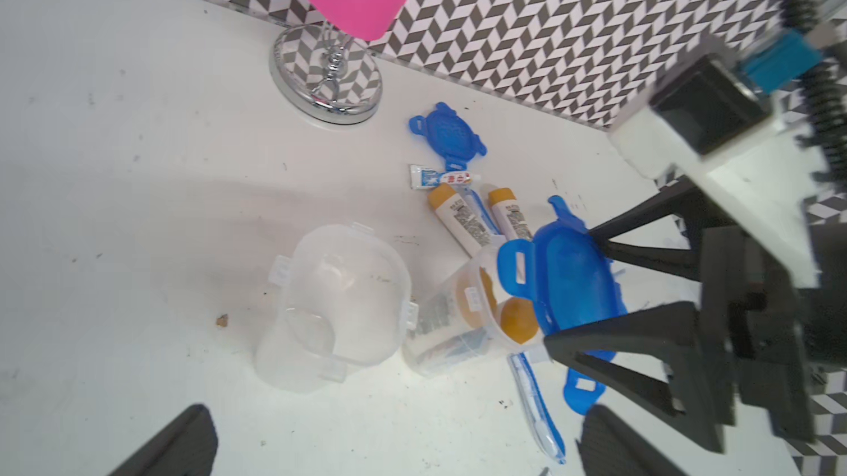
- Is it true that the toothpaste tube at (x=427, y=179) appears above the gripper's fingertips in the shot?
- Yes.
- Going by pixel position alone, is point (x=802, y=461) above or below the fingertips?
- Below.
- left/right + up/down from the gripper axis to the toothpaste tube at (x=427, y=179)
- 6.1 cm to the right, then 10.7 cm down.
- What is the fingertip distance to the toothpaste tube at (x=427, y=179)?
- Roughly 40.6 cm.
